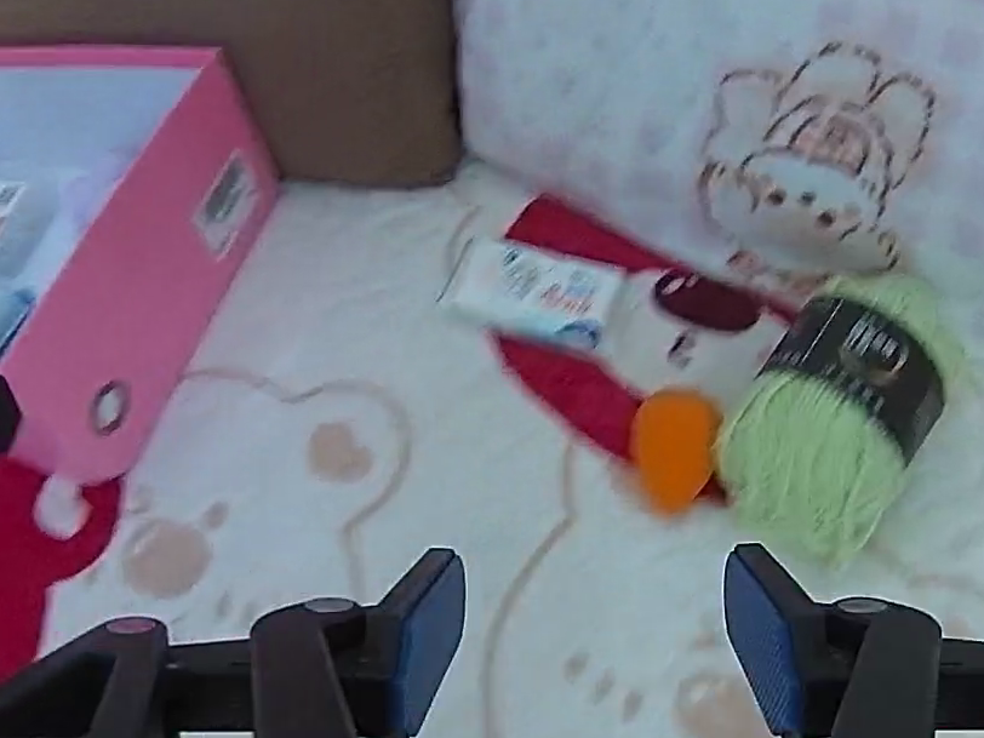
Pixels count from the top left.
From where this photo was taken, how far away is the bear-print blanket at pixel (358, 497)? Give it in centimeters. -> 39.6
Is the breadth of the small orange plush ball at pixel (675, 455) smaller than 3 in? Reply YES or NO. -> YES
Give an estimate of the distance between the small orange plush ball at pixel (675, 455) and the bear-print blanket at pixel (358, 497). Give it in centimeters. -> 14.3
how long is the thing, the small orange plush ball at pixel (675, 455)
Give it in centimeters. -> 5.3
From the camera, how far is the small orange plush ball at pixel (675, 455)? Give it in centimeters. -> 37.5
